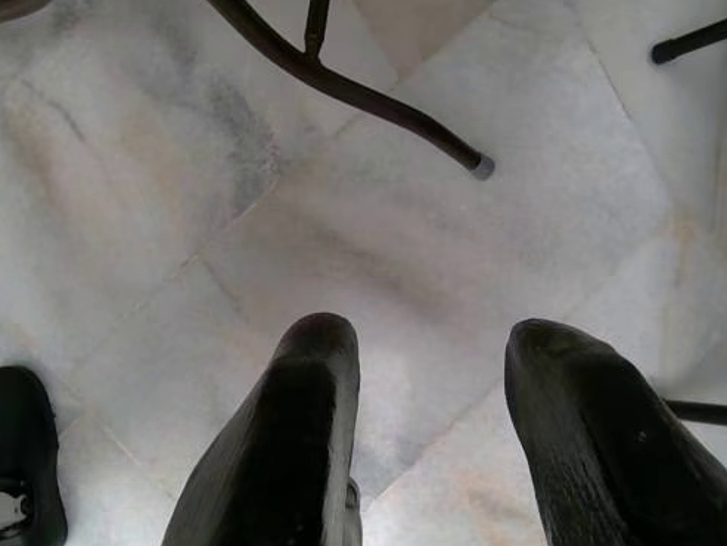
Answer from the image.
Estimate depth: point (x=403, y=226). Roughly 66.6 centimetres from the viewpoint.
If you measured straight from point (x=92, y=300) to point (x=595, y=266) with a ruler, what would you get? I'd say 55.6 centimetres.
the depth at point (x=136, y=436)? 61.7 centimetres, roughly.
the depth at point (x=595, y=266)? Estimated at 67.6 centimetres.
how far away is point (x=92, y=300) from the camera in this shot It's 63.3 centimetres away.
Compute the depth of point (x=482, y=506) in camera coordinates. Approximately 63.0 centimetres.
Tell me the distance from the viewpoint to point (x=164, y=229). It's about 64.8 centimetres away.
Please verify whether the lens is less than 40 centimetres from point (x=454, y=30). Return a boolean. false
